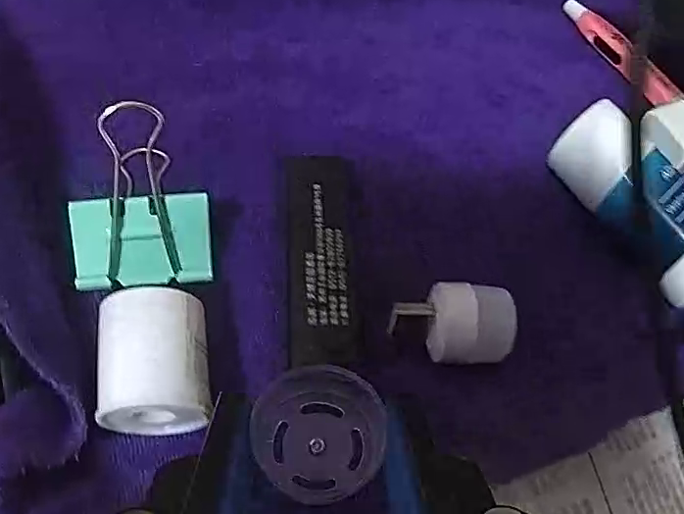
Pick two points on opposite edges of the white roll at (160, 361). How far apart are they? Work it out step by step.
Actual size ≈ 2.8 cm
Edges: (97, 360), (208, 362)
Size in the image = √((208 − 97)² + (362 − 360)²) = 111 px
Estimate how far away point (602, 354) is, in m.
0.183
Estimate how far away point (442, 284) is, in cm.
16.8
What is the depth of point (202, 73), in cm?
22.2
